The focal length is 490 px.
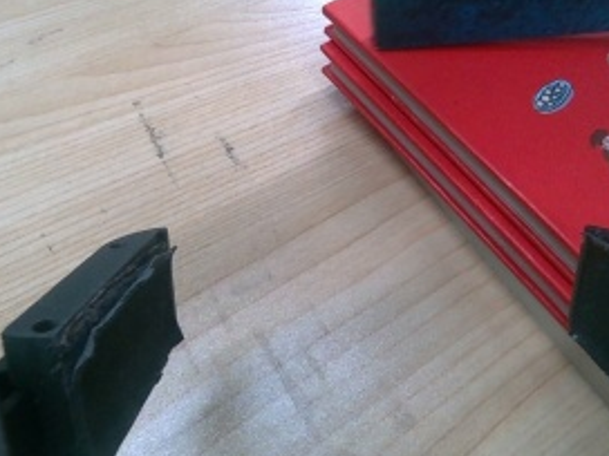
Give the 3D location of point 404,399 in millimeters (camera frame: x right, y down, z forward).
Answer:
(26, 45, 127)

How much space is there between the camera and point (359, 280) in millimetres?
143

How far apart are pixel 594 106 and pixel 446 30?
0.05 meters

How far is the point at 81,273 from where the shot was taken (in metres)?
0.08

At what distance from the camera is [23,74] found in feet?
0.61

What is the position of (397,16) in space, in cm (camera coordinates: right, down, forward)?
(2.6, -6.0, 13.5)

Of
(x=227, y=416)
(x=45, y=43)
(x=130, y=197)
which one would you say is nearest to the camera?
(x=227, y=416)

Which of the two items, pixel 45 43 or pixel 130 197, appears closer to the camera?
pixel 130 197

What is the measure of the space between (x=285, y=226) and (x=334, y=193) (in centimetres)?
2.0

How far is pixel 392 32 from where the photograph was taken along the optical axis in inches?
5.46

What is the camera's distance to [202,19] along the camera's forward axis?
0.20 meters

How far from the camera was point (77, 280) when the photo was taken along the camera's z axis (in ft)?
0.24

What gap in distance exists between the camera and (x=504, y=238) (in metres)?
0.13

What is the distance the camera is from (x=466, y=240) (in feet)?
0.49

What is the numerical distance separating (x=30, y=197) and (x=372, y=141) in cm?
11.5

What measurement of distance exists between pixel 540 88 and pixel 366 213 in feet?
0.20

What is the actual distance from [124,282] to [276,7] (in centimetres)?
16.3

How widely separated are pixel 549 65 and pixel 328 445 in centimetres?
12.3

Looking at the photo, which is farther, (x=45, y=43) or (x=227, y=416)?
(x=45, y=43)

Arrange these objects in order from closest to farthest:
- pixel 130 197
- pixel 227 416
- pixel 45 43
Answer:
pixel 227 416
pixel 130 197
pixel 45 43

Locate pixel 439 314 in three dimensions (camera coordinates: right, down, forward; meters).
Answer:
(0.039, 0.025, 0.138)

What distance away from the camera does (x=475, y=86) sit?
136mm

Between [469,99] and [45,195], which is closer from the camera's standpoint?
[469,99]
